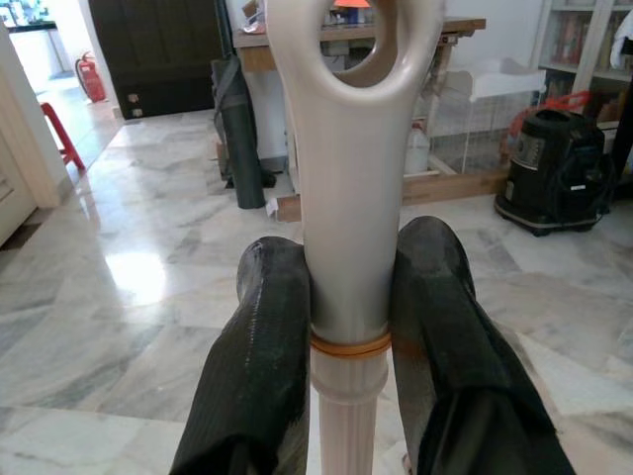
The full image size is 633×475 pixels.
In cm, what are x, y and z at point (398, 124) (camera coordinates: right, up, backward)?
(1.4, 2.0, -7.4)

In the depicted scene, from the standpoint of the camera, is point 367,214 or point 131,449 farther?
point 131,449

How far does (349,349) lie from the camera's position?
0.308ft

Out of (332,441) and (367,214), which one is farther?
(332,441)

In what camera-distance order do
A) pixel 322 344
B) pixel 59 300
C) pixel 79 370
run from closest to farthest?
pixel 322 344 → pixel 79 370 → pixel 59 300

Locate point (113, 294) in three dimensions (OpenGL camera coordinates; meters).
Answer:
(-0.708, -0.200, -1.372)

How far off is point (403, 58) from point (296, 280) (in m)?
0.046

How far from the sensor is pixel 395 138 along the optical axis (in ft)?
0.247

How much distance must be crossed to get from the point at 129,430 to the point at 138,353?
0.248 metres

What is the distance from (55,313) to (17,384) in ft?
0.945

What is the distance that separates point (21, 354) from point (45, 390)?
0.653ft

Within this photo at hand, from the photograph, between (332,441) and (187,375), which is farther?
(187,375)

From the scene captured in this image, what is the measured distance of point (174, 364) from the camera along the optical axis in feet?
3.552

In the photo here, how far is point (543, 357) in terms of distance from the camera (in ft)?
3.409

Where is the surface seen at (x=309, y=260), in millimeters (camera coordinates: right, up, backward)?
(-3, -5, -87)

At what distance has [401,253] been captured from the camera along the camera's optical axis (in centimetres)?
9.1

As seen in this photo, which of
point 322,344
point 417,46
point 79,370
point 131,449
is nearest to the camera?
point 417,46

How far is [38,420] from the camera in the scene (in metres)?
0.967

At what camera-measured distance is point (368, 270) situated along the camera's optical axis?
0.083 meters

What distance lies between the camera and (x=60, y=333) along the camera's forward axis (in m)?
1.222

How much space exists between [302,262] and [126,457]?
3.290 ft

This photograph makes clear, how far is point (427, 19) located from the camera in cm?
7.0
